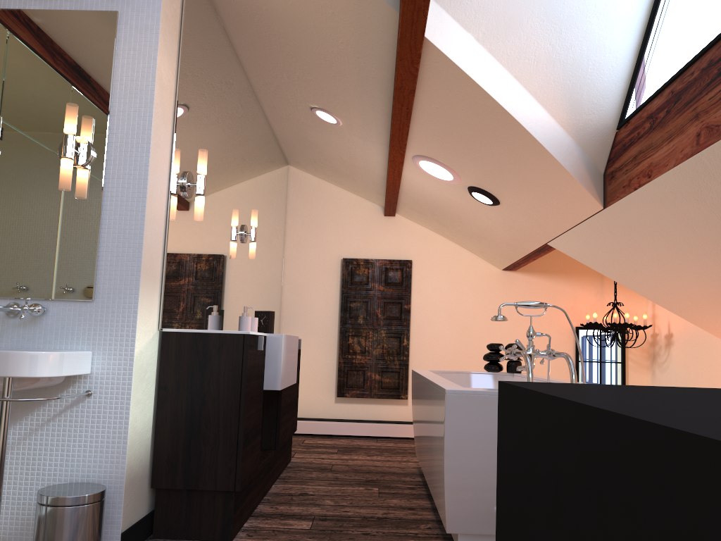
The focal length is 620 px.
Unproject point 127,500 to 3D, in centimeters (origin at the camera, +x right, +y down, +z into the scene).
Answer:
(-87, 77, 234)

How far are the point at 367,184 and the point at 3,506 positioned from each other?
3772 millimetres

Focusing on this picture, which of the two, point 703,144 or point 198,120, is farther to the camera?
point 198,120

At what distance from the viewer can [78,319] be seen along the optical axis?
92.4 inches

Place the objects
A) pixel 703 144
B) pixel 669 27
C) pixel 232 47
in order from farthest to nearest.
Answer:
pixel 232 47
pixel 669 27
pixel 703 144

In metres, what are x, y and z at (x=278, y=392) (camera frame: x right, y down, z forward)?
(-0.47, 0.56, 3.58)

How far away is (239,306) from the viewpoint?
4.02 metres

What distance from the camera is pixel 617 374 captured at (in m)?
5.69

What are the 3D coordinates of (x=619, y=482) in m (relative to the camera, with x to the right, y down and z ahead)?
(0.14, 0.10, 0.34)

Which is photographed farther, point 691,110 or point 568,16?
point 568,16

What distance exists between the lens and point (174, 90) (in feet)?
8.83

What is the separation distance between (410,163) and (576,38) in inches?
62.5

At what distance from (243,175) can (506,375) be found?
2.22m

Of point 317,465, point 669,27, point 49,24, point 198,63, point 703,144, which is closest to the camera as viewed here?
point 703,144

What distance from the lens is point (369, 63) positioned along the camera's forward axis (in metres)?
3.07

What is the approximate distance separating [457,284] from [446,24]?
3.36m

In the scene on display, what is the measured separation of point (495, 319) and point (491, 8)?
1.34 metres

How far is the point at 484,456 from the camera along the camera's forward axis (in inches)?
92.2

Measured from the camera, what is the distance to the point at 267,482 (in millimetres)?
3373

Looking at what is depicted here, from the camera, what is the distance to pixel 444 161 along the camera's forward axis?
388 cm

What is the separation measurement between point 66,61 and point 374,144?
2.16m

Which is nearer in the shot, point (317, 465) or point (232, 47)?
point (232, 47)

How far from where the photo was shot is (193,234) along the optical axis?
2.98 m
